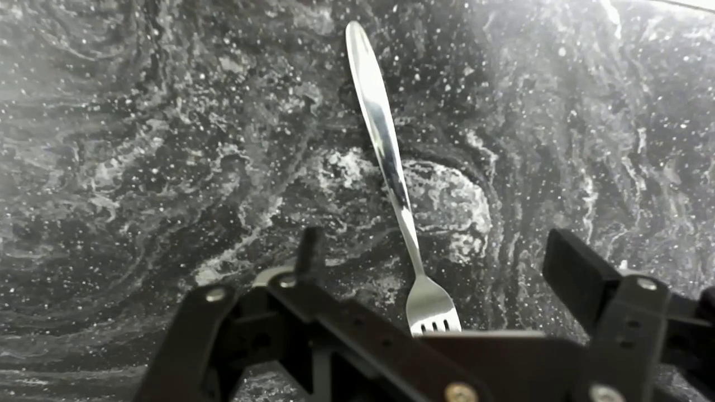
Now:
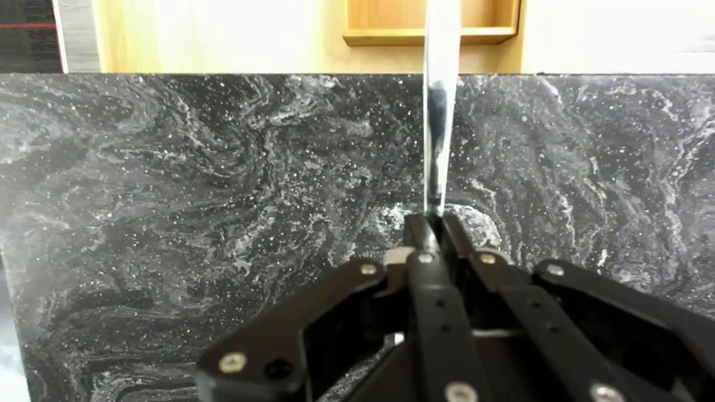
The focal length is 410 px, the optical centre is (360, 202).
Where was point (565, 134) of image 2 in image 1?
[612, 87]
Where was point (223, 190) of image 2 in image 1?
[82, 80]
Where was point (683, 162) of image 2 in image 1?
out of view
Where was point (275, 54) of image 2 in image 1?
out of view
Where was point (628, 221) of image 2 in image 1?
[665, 227]
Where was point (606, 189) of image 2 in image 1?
[649, 177]
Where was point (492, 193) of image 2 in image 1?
[493, 156]
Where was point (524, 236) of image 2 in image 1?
[523, 225]
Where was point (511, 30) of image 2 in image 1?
out of view
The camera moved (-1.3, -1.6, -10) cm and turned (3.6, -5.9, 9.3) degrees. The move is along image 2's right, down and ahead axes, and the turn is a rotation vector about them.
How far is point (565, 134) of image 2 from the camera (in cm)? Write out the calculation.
Same point in image 1: (612, 87)
Lens distortion: small
Corrected for the turn = (612, 87) rotated by (-3.6, 5.9, -9.3) degrees = (647, 63)
Disparity in x = 647 - 565 = 82 px
Pixels from centre = 647 - 360 = 287 px
Depth = (focal length × move right - pixels from centre × move ahead) / disparity = (410 × (-1.3) - 287 × (-10)) / 82 = (-533 - (-2870)) / 82 = 2337 / 82 = 28.5 cm
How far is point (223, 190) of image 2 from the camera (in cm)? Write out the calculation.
Same point in image 1: (82, 80)
Lens distortion: small
Corrected for the turn = (82, 80) rotated by (-3.6, 5.9, -9.3) degrees = (130, 154)
Disparity in x = 130 - 223 = -93 px
Pixels from centre = 130 - 360 = -230 px
Depth = (focal length × move right - pixels from centre × move ahead) / disparity = (410 × (-1.3) - (-230) × (-10)) / (-93) = (-533 - 2300) / (-93) = -2833 / (-93) = 30.5 cm
